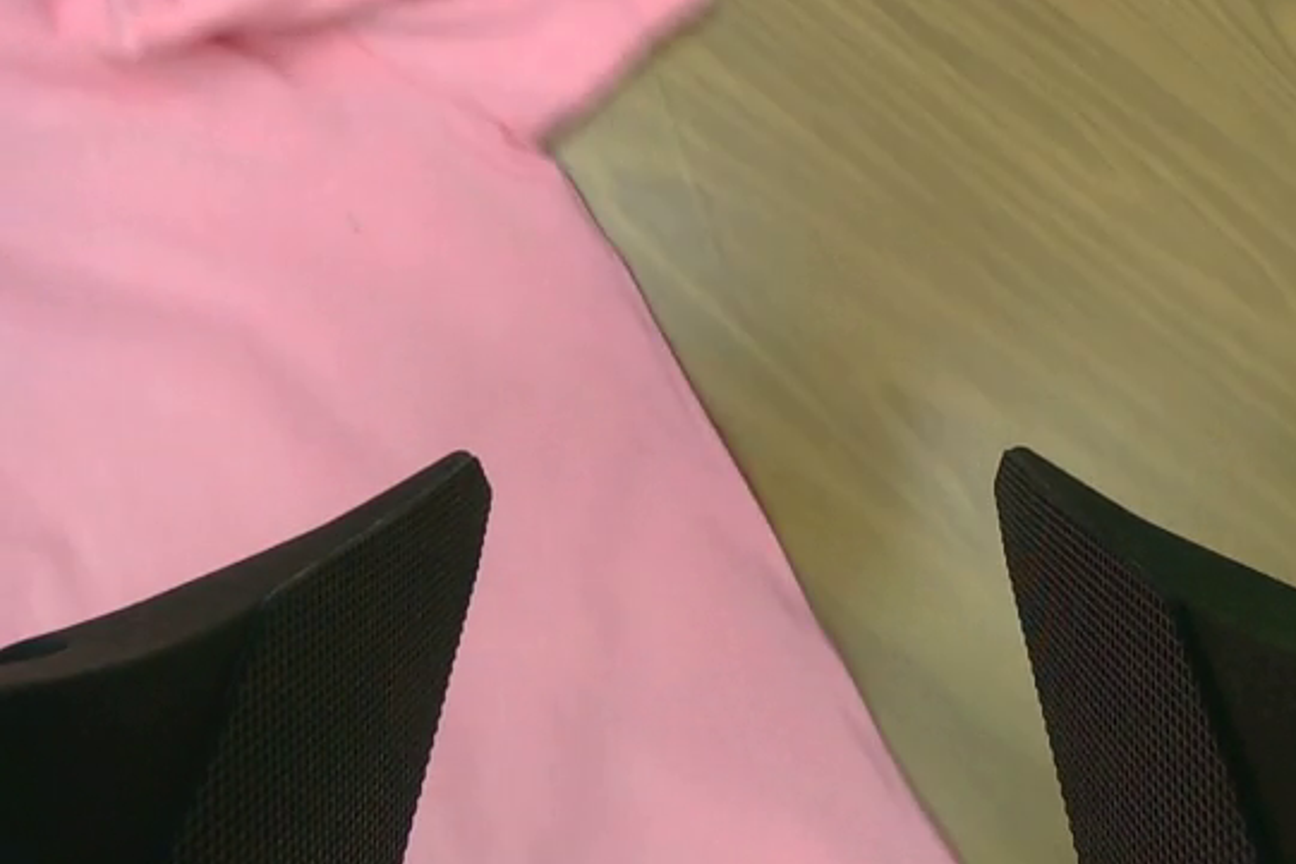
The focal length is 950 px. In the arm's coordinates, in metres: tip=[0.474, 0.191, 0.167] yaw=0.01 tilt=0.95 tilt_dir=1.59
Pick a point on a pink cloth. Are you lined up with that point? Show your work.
Pink cloth: pixel (300, 264)
Where the gripper would land if lowered straight down: (765, 445)
Gap right in the image ≈ -0.151 m
Gap up in the image ≈ 0.060 m
Image right, in the arm's axes = (cos(yaw), sin(yaw)) = (cos(0.01), sin(0.01)) = (1.000, 0.010)
Image up, in the arm's axes = (-sin(yaw), cos(yaw)) = (-0.010, 1.000)
Move = gap right × image right + gap up × image up = -0.151 × (1.000, 0.010) + 0.060 × (-0.010, 1.000) = (-0.152, 0.058) m
New position = tip + move = (0.474, 0.191) + (-0.152, 0.058) = (0.322, 0.249) m
Length of the move = √((-0.152)² + 0.058²) = 0.163 m
Lined up (within 0.02 m)? 0.163 ≥ 0.02, so no
